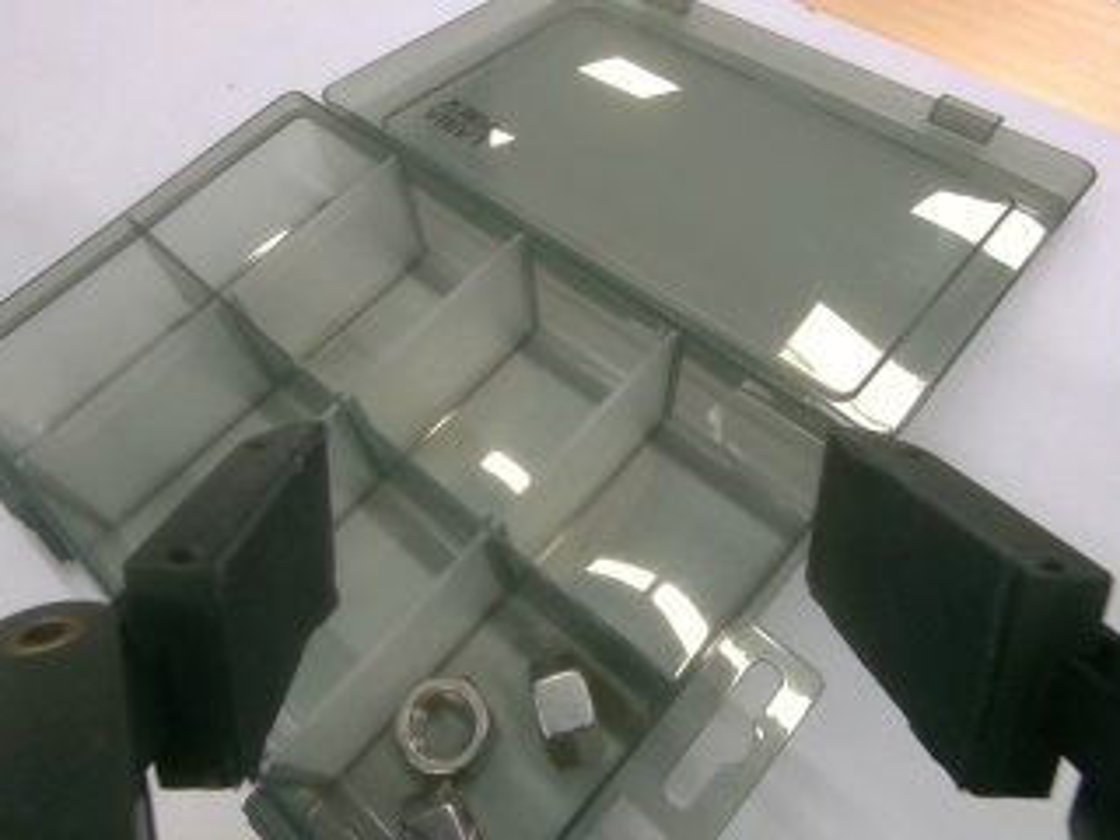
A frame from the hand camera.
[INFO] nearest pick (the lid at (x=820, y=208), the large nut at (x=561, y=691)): The large nut
